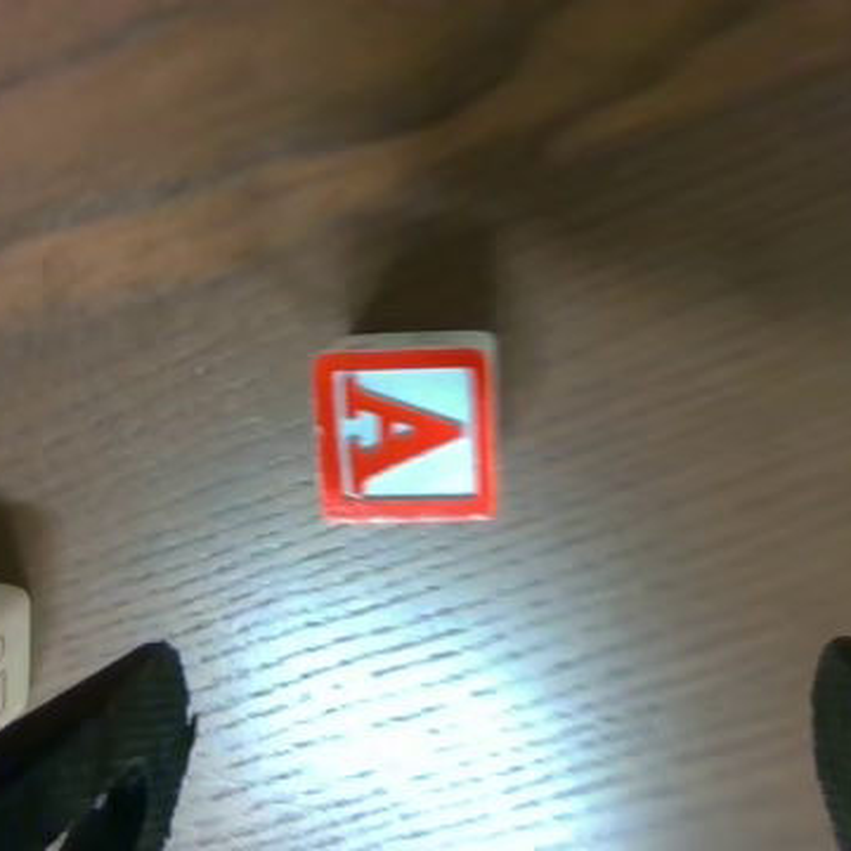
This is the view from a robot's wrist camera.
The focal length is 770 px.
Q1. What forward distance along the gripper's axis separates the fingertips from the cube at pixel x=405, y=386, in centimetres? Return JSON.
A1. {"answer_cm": 4.5}

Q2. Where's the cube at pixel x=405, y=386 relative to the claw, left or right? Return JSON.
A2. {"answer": "left"}

